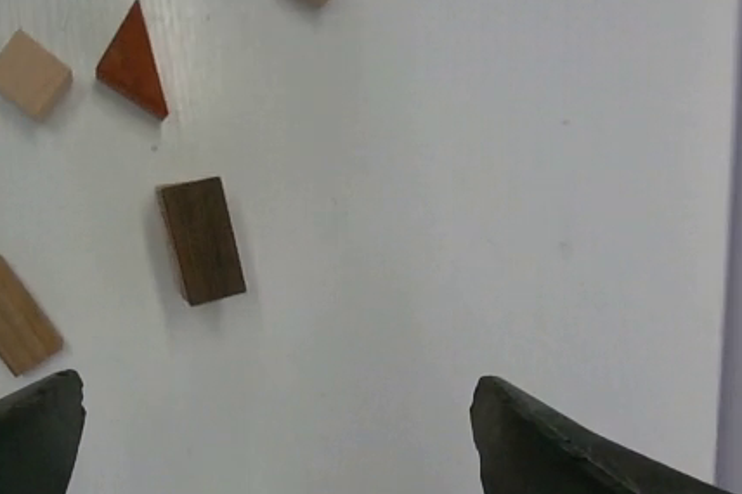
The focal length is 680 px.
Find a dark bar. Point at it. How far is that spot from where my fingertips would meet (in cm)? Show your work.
Where the fingertips would meet: at (275, 390), depth ≈ 14.9 cm
Dark bar: at (201, 240), depth ≈ 33.5 cm
Ahead = object depth - fingertip depth = 33.5 - 14.9 = 18.6 cm
Right of the fingertips ≈ -4.3 cm
Down from the fingertips ≈ -5.0 cm
Distance = sqrt(ahead^2 + right^2 + down^2) = sqrt(18.6^2 + (-4.3)^2 + (-5.0)^2) = 19.7 cm
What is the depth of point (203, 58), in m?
0.375
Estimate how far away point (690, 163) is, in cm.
47.9
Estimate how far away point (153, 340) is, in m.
0.393
